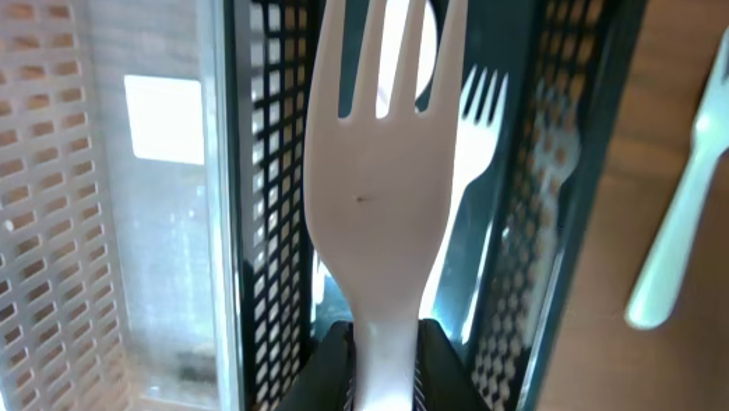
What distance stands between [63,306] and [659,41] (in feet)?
1.09

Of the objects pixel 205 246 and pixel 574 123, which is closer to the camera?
pixel 574 123

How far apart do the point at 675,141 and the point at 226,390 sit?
0.24 metres

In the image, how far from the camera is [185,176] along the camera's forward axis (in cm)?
26.2

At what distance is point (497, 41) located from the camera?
8.09 inches

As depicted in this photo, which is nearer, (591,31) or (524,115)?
(591,31)

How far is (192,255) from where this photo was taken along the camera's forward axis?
281mm

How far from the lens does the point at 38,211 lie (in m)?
0.23

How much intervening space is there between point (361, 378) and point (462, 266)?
0.17 m

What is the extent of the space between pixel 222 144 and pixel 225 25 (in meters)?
0.04

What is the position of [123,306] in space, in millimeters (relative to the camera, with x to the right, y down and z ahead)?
(-156, 65, 301)

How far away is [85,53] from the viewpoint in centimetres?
23.5

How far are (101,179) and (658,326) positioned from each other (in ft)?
1.08

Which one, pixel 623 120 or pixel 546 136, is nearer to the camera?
pixel 546 136

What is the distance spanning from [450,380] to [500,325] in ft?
0.54

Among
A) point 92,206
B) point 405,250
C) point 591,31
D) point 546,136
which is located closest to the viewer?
point 405,250

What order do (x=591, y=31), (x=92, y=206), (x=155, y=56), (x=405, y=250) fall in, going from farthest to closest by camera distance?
1. (x=92, y=206)
2. (x=155, y=56)
3. (x=591, y=31)
4. (x=405, y=250)

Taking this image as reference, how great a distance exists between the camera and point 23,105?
0.676 ft

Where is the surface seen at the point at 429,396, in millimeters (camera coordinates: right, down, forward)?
(10, 28, 67)

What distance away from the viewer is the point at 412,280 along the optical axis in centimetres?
9.2

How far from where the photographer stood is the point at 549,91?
0.578 ft

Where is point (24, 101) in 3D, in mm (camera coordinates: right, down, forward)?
(-153, -47, 206)

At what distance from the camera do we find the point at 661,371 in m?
0.27
